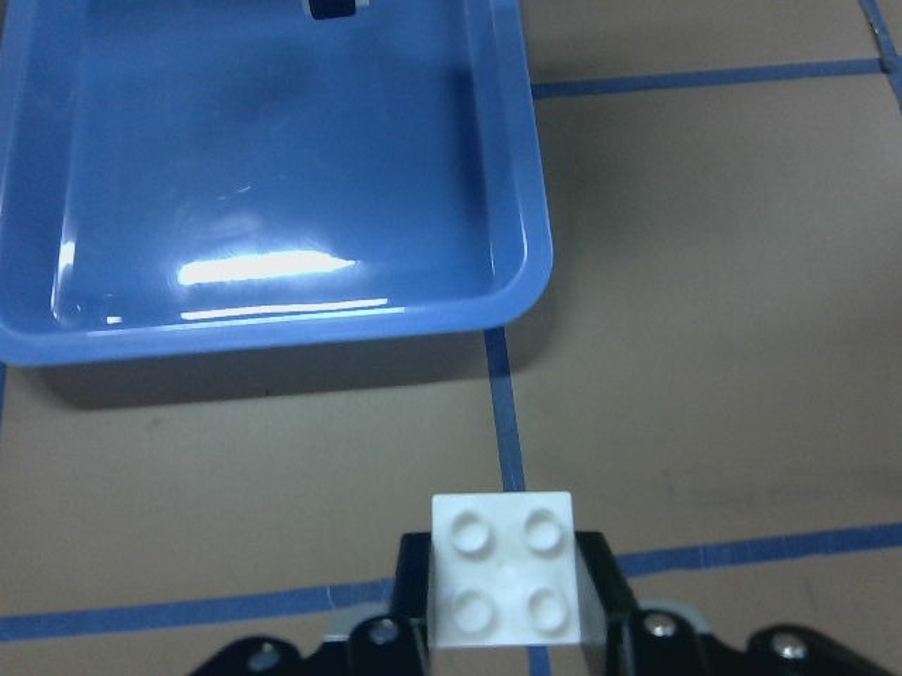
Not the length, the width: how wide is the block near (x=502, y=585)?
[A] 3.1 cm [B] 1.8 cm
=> A
